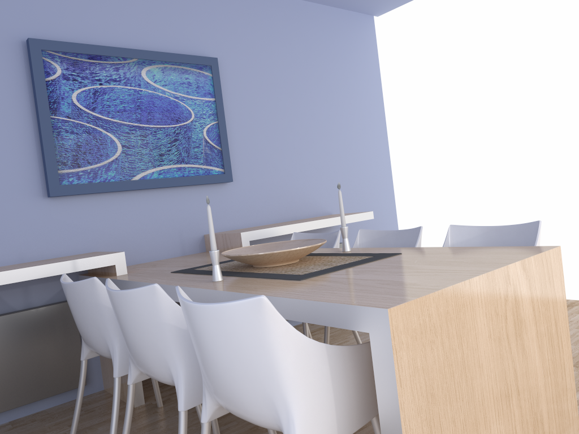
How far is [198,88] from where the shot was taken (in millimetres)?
3513

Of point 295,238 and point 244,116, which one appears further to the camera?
point 244,116

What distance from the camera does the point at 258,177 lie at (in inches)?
153

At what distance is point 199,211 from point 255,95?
1051 millimetres

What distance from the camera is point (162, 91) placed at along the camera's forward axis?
3.33 m

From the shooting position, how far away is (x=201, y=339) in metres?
1.33

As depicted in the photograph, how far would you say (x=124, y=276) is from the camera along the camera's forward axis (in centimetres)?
263

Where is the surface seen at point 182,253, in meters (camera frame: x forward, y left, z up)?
(3.44, 0.73, -0.25)

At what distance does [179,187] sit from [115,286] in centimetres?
157

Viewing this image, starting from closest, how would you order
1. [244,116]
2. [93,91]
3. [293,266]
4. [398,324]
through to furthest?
[398,324] → [293,266] → [93,91] → [244,116]

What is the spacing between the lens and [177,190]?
3439 millimetres

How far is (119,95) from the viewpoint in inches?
124

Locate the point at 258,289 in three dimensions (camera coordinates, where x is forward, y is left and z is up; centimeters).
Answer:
(170, 10, -25)

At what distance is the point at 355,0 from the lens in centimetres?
445

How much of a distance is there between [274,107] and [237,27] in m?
0.66

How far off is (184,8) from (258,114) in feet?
3.02

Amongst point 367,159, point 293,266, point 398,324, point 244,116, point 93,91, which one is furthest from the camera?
point 367,159

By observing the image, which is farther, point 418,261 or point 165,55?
point 165,55

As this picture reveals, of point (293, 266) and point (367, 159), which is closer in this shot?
point (293, 266)

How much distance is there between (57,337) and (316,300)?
204 centimetres

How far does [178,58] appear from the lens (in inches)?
135

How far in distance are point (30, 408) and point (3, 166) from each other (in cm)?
136

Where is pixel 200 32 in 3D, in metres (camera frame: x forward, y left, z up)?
(3.63, 0.64, 1.34)
